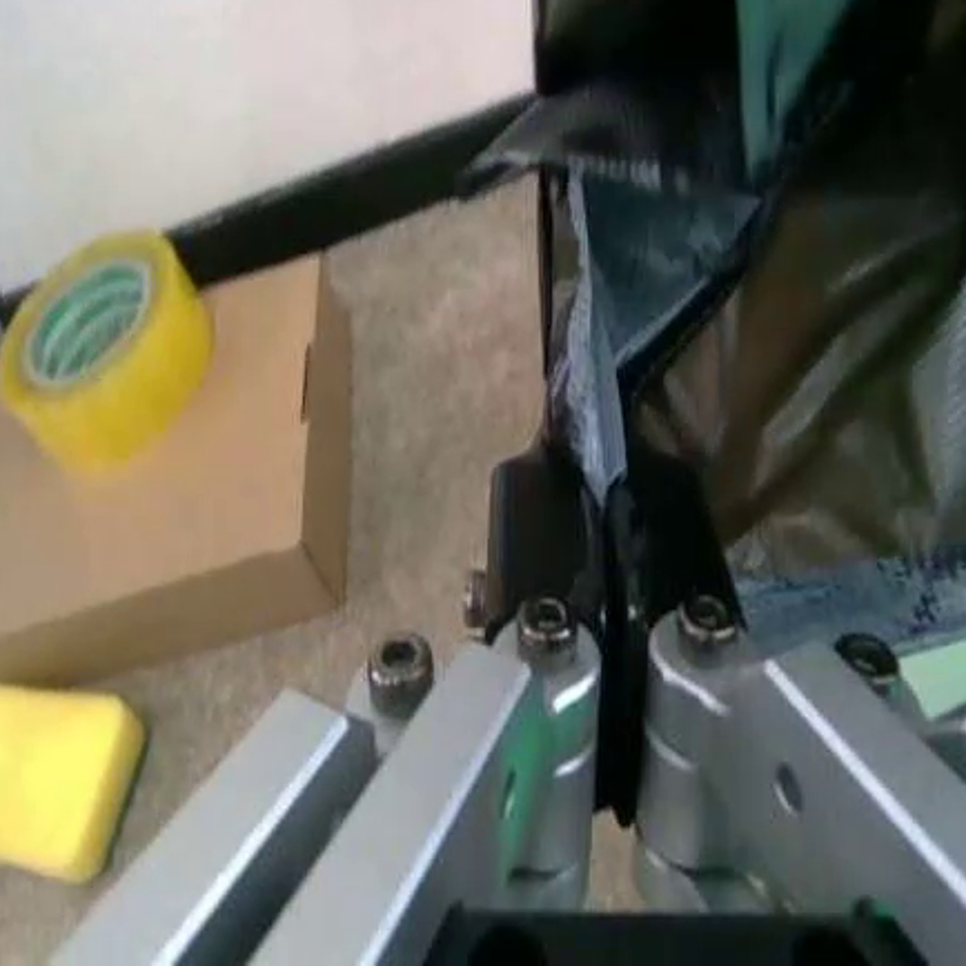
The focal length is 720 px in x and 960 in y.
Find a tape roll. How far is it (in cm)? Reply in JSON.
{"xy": [99, 377], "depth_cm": 41.8}
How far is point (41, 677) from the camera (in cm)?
42.5
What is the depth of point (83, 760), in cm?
37.6
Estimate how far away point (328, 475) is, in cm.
43.8
